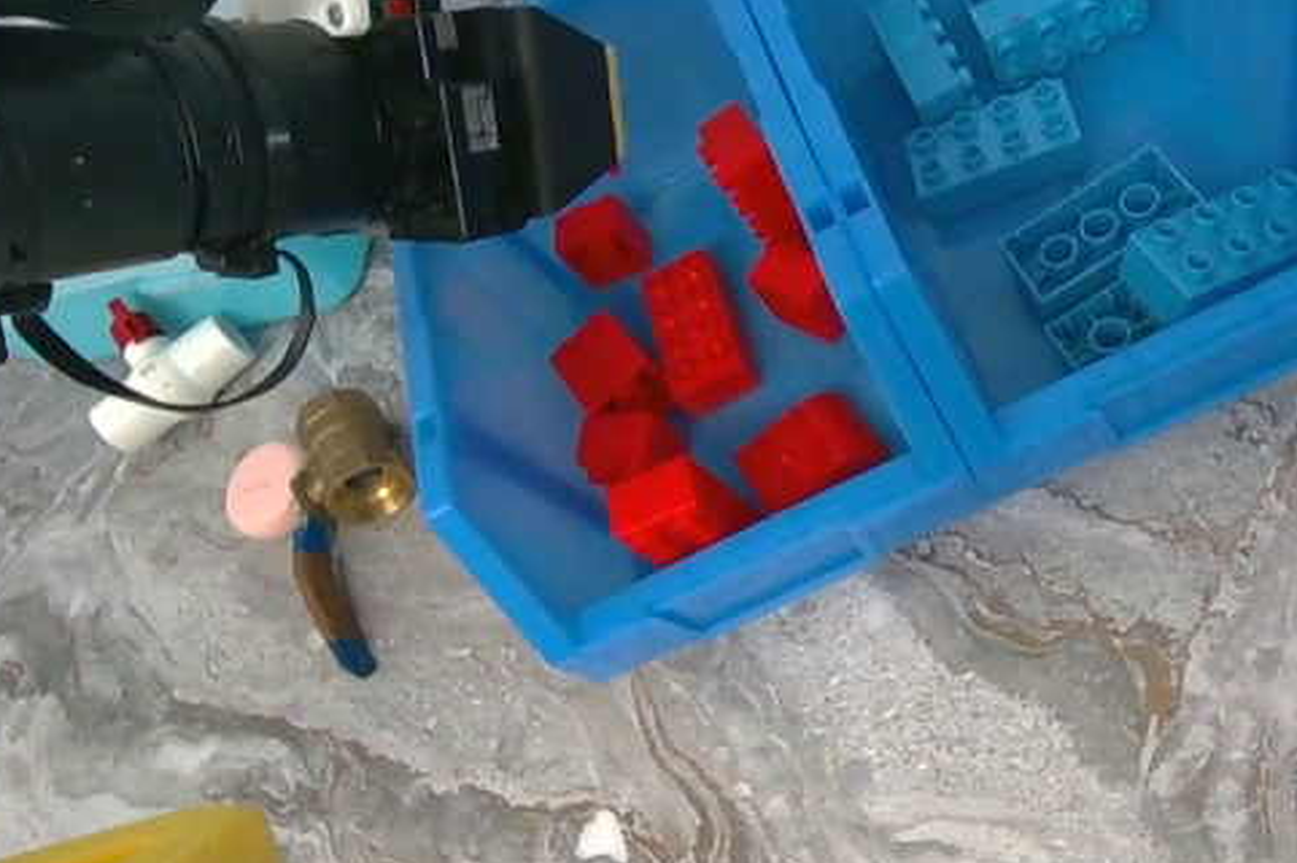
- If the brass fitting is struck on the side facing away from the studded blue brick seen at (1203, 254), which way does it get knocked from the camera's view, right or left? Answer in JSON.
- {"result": "right"}
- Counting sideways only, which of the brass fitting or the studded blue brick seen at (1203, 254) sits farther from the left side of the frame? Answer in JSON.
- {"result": "the studded blue brick"}
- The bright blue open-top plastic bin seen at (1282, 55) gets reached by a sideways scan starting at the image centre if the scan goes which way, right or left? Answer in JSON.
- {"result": "right"}
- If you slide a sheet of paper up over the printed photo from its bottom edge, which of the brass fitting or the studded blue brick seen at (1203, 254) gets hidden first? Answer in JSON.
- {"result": "the brass fitting"}
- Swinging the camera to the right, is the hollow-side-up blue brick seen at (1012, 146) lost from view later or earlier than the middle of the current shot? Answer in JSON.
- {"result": "later"}
